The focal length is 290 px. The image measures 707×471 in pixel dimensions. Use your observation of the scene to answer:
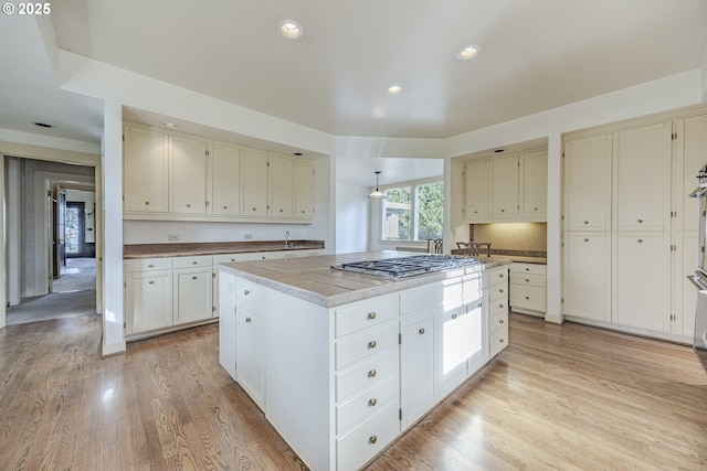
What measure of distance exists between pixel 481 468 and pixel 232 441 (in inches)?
51.4

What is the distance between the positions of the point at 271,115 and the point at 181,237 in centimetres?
205

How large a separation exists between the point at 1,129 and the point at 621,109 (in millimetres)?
7068

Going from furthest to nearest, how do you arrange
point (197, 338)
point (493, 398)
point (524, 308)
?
point (524, 308) > point (197, 338) > point (493, 398)

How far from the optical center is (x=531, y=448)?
1523mm

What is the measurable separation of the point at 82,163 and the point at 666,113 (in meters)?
7.01

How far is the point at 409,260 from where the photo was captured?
2.24m

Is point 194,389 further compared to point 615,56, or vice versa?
point 615,56

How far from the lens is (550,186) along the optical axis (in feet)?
11.9

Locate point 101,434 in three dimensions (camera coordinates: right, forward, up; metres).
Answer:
(-1.45, 1.64, -1.14)

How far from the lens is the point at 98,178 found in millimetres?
4000

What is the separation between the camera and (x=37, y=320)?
3.56 m

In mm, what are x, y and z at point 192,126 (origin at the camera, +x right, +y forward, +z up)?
(-1848, 3279, 1257)

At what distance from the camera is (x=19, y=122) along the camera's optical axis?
324cm

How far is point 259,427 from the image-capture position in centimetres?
169

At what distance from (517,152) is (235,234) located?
441 cm

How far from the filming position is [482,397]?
6.51 feet

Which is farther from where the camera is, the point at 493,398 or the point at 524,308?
the point at 524,308

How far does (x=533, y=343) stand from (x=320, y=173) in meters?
3.73

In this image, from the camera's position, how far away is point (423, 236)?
714 centimetres

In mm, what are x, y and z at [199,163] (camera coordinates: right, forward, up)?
(-1969, 3645, 918)

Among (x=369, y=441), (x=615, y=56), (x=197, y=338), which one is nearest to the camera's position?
(x=369, y=441)
